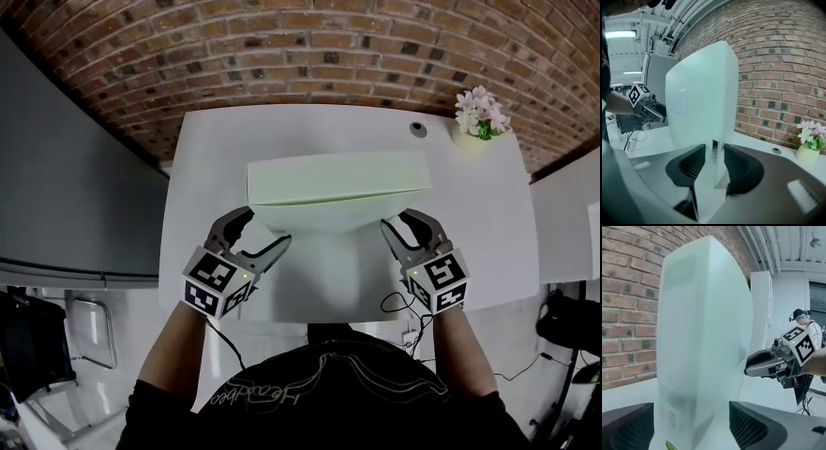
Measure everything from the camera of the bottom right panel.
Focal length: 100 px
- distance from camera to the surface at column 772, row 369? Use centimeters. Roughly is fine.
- roughly 24 centimeters
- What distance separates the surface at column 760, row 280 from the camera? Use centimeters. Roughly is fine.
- roughly 138 centimeters
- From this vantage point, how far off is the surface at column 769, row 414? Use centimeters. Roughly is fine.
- roughly 5 centimeters
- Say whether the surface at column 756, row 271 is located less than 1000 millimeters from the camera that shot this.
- no
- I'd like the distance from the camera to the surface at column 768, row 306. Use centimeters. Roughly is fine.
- roughly 133 centimeters
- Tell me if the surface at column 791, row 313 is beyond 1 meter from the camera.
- yes
